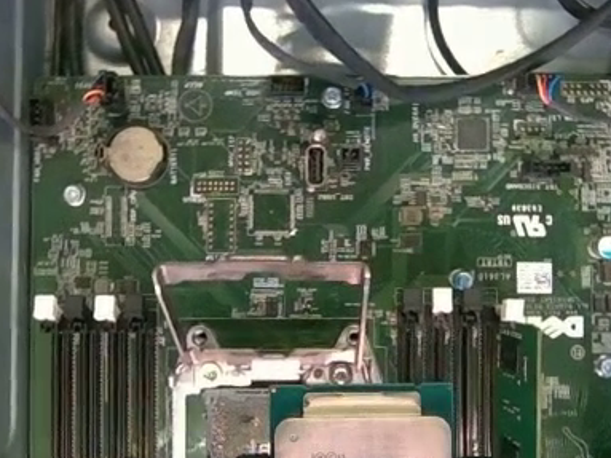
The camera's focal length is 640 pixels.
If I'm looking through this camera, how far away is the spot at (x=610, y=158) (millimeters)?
Its depth is about 231 mm.
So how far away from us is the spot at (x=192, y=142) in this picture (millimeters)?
I'd estimate 235 mm.
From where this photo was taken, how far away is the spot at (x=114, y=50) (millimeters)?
The camera is 252 mm from the spot at (x=114, y=50).
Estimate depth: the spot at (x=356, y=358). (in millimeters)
About 223 mm.
